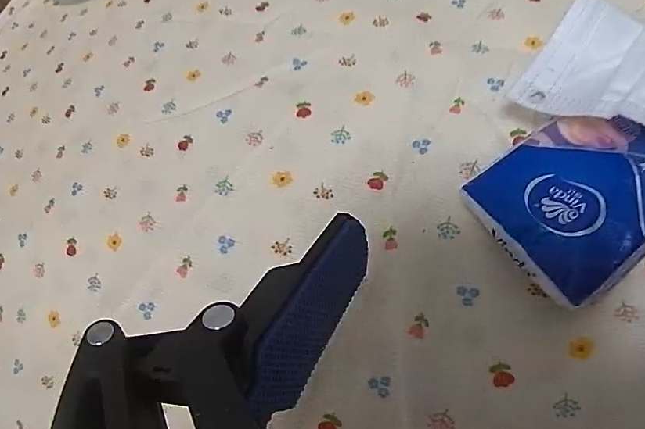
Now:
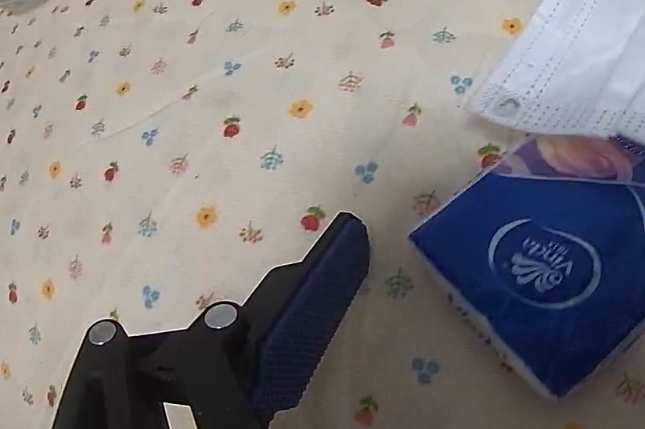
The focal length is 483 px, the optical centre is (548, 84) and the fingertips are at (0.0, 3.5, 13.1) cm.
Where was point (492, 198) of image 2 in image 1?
[525, 161]
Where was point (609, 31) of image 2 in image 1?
[610, 48]
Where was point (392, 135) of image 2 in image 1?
[441, 120]
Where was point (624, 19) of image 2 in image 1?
[621, 39]
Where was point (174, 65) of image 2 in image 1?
[243, 58]
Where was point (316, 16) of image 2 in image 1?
[373, 26]
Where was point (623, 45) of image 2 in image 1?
[621, 58]
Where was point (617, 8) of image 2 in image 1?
[617, 32]
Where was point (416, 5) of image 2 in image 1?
[456, 23]
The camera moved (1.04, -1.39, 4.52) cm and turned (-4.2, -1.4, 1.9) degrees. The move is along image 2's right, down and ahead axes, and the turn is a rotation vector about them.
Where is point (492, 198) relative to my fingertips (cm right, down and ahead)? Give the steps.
In image 1: (525, 161)
Lens distortion: small
Corrected for the turn = (525, 161) rotated by (4.2, 1.4, -1.9) degrees = (539, 126)
Parallax in y = 126 - 198 = -72 px
Pixels from centre = 126 - 84 = 42 px
Depth = (focal length × move down - pixels from centre × move ahead) / parallax = (483 × (-1.39) - 42 × 4.52) / (-72) = (-671.37 - 189.84) / (-72) = -861.21 / (-72) = 12.0 cm
Right of the camera = (x - centre x) × depth / focal length = (492 - 548) × 12.0 / 483 = -1.4 cm
Down from the camera = (y - centre y) × depth / focal length = (198 - 84) × 12.0 / 483 = 2.8 cm
From the fingertips = (right, down, depth) - fingertips = (-1.4, 2.8, 12.0) - (0.0, 3.5, 13.1) = (-1.4, -0.7, -1.1) cm
Between the fingers? yes
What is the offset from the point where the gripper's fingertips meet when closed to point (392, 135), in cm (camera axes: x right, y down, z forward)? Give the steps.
In image 1: (441, 120)
Lens distortion: small
Corrected for the turn = (441, 120) rotated by (4.2, 1.4, -1.9) degrees = (454, 88)
Parallax in x = 454 - 392 = 62 px
Pixels from centre = 454 - 548 = -94 px
Depth = (focal length × move right - pixels from centre × move ahead) / parallax = (483 × 1.04 - (-94) × 4.52) / 62 = (502.32 - (-424.88)) / 62 = 927.2 / 62 = 15.0 cm
Right of the camera ≈ -5.1 cm
Down from the camera ≈ 1.7 cm
From the fingertips = (right, down, depth) - fingertips = (-5.1, 1.7, 15.0) - (0.0, 3.5, 13.1) = (-5.1, -1.8, 1.9) cm
Between the fingers? no
